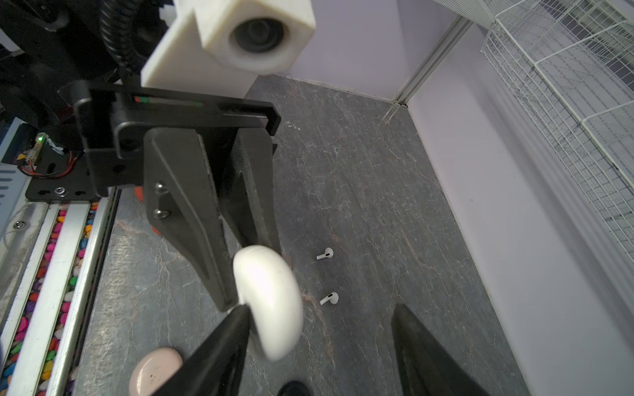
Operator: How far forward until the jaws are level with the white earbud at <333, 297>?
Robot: 19.0 cm
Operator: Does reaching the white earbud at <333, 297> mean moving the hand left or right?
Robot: right
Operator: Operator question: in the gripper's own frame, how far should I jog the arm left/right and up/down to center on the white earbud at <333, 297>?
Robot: right: 2.4 cm, down: 22.5 cm
